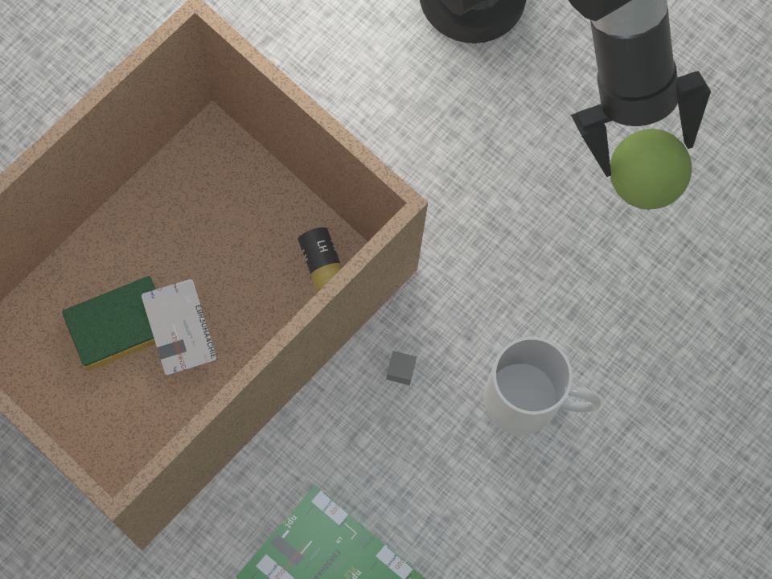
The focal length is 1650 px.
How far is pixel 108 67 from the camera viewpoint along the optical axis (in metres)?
1.769

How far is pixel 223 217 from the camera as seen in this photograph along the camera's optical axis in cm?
172.4

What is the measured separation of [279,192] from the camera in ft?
5.686

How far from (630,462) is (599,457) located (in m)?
0.031

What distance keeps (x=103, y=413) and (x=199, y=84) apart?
13.78 inches

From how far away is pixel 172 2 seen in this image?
1791 millimetres

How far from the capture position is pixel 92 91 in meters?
1.526

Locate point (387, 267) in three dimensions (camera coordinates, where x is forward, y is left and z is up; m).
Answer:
(1.575, -0.001, 0.021)

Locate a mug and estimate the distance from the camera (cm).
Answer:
(532,387), 168.3 cm

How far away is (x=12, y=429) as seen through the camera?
166.1 centimetres

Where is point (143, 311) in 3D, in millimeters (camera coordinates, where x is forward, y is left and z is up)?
(1665, 245, -22)

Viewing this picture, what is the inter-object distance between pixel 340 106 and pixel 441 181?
13.6 centimetres

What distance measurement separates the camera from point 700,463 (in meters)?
1.670

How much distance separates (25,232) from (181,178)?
19.4 centimetres

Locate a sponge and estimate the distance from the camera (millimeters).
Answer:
[111,324], 1660 millimeters

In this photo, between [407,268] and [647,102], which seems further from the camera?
[407,268]

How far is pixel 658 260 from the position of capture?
1.727 m

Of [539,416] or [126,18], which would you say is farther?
[126,18]

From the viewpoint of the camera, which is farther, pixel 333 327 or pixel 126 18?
pixel 126 18
